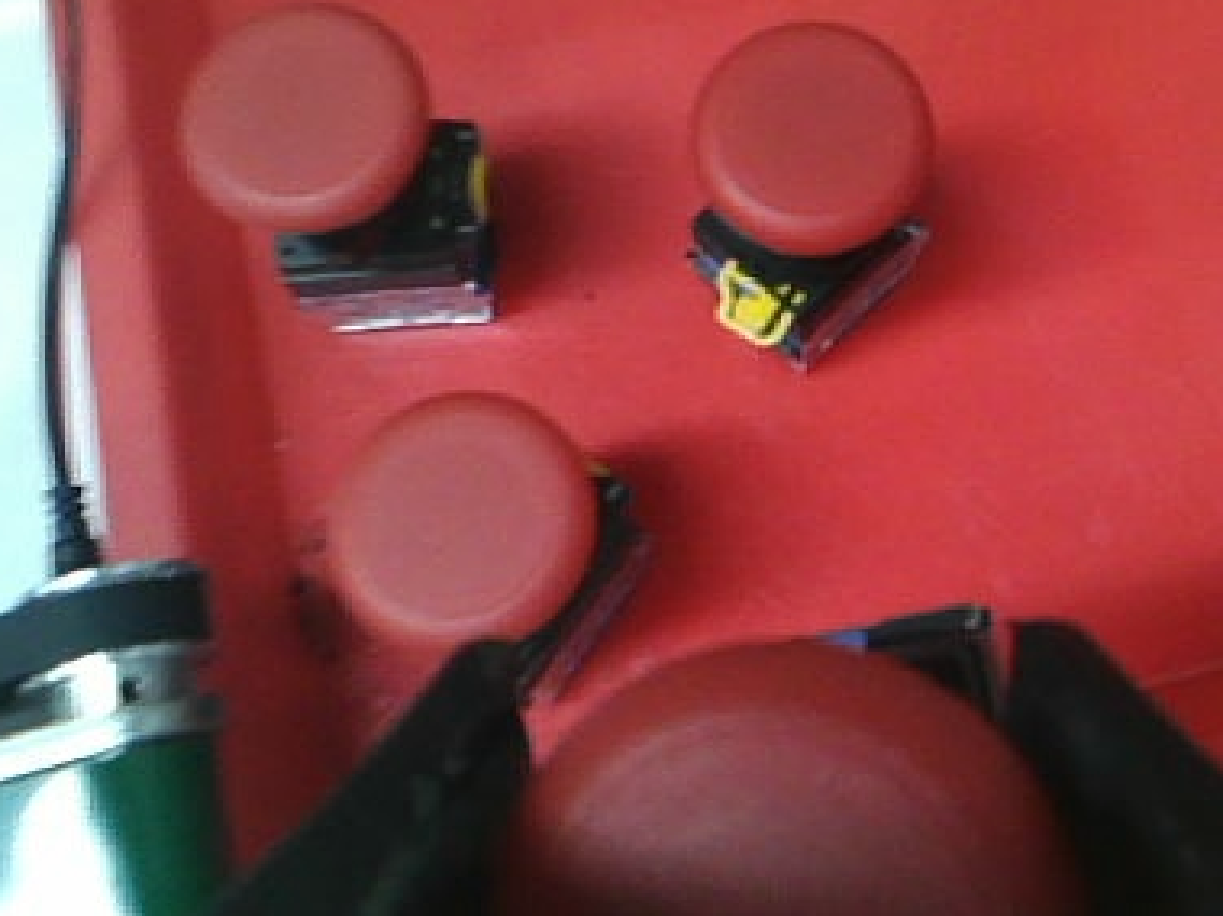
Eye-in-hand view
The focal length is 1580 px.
Judging by the image, how wide do you think the red-capped button at (301, 127) is?
(A) 0.018 m
(B) 0.038 m

B

How far is the red-capped button at (301, 127) from me, looking through this camera?
(A) 0.134 m
(B) 0.073 m
(C) 0.459 m
(D) 0.248 m

D

